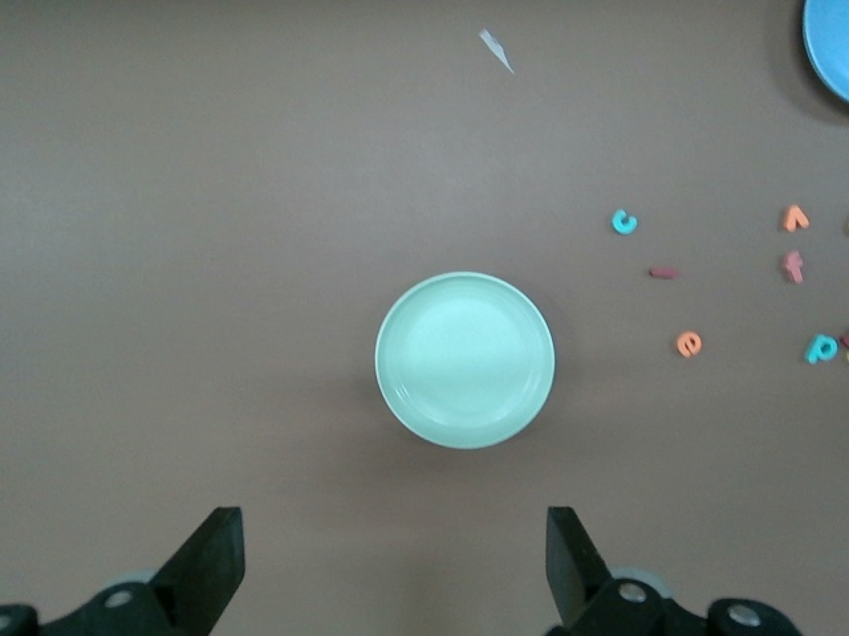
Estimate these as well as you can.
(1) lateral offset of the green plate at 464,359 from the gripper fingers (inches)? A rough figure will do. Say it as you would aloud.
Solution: right two inches
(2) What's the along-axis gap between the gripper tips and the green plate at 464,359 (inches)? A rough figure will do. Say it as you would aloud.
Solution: seventeen inches
